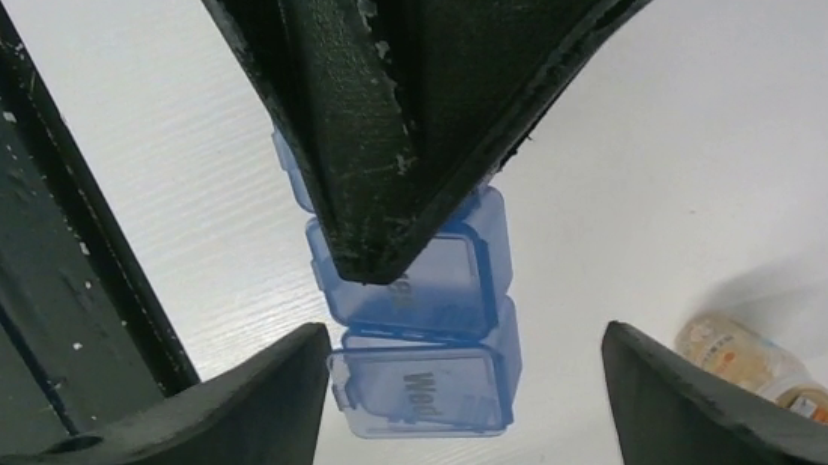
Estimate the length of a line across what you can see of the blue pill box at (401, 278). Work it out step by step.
Actual span ≈ 4.1 cm
Opposite edges: (324, 294), (509, 258)
Span in pixels = sqrt((509 - 324)^2 + (294 - 258)^2) = 188 px
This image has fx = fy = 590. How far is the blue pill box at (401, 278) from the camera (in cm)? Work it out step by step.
Distance from the camera = focal length * actual span / span in pixels = 590 * 4.1 / 188 = 12.9 cm
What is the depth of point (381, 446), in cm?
37.3
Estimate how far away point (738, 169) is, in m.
0.35
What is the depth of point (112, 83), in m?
0.31
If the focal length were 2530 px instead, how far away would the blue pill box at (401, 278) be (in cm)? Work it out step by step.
Distance from the camera = focal length * actual span / span in pixels = 2530 * 4.1 / 188 = 55.2 cm
